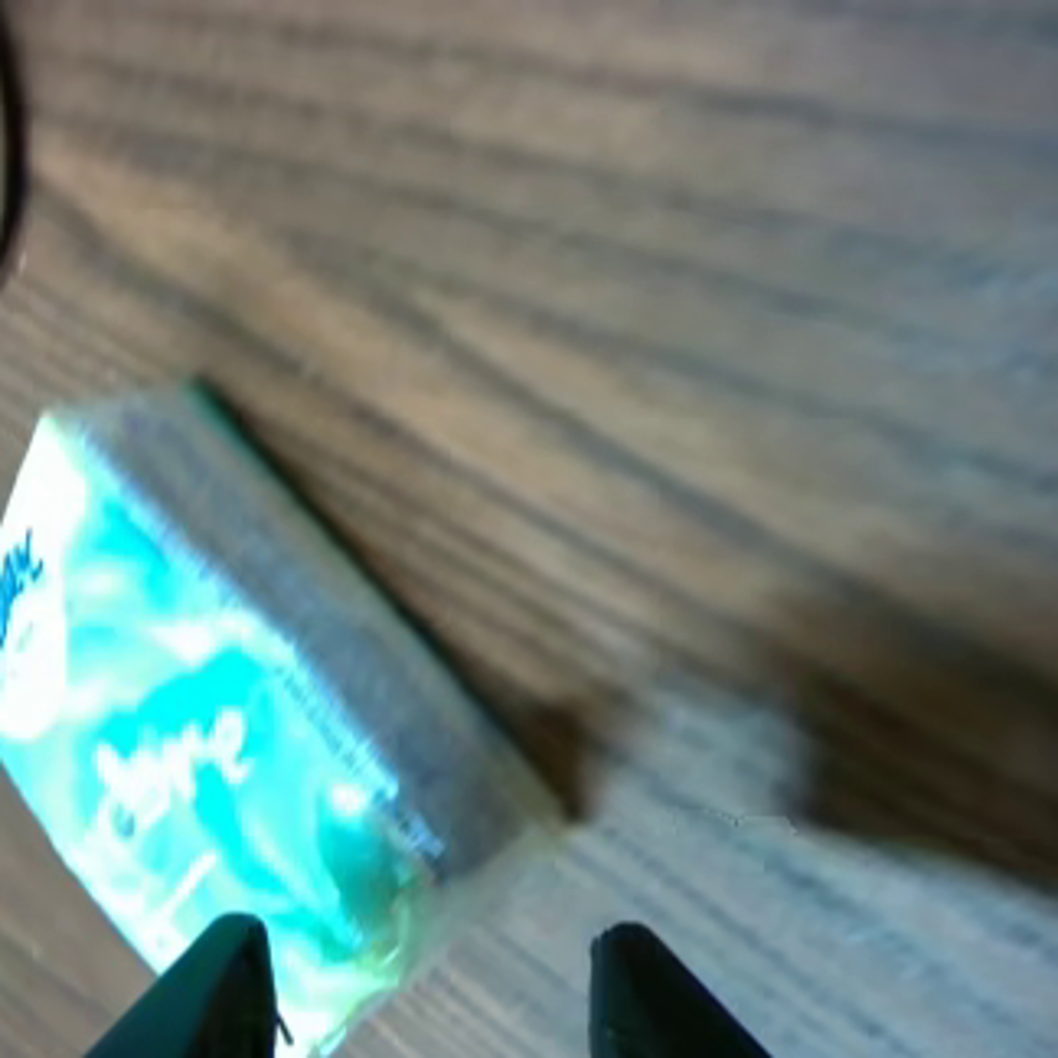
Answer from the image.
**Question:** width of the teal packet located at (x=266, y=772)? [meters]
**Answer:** 0.07 meters

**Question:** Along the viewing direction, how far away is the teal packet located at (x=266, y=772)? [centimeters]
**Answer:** 12 centimeters

